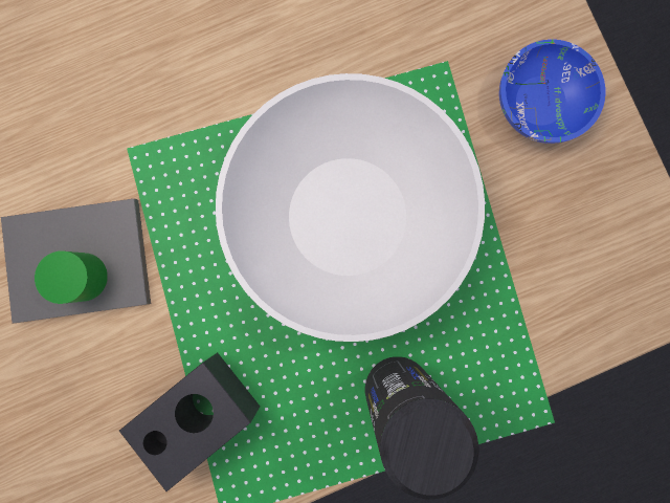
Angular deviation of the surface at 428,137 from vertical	30 deg
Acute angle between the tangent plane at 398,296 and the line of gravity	35 deg
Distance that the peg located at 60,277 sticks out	31 mm
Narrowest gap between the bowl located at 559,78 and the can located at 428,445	200 mm
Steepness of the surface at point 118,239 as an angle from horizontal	0 deg
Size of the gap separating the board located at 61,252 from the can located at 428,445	188 mm
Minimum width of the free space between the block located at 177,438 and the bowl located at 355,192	65 mm
